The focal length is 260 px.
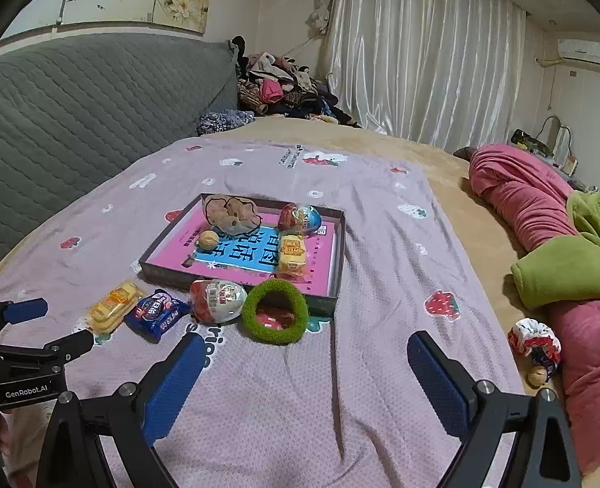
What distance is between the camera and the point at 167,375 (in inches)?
2.89

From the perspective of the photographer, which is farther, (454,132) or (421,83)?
(454,132)

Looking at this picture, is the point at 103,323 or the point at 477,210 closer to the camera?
the point at 103,323

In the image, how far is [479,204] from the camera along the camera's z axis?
0.726 metres

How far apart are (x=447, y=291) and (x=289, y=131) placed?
1107mm

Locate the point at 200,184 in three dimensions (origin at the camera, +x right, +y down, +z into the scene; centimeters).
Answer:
(-25.2, -15.2, 60.2)

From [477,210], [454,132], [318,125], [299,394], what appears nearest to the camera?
[299,394]

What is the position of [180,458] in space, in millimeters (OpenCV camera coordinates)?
(-112, 191, 150)

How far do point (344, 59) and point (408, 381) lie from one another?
2684 mm

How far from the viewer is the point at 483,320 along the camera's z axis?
316 millimetres

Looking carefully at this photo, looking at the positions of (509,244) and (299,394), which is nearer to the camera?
(299,394)

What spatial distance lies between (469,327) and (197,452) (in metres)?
0.384

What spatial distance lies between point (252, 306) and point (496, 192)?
0.840 meters

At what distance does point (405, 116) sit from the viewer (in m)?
2.216

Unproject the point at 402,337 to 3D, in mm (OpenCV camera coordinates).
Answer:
(131, 118, 291)

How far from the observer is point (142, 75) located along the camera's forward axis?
0.738 metres

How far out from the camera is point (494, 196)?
0.669 meters

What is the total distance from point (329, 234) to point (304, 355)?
0.826 ft

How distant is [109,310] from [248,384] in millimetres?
210

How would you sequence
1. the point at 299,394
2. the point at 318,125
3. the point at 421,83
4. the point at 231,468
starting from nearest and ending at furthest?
the point at 231,468, the point at 299,394, the point at 318,125, the point at 421,83

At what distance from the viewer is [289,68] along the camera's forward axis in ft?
5.830

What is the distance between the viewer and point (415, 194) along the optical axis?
2.182 feet

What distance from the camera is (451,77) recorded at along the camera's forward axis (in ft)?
6.183
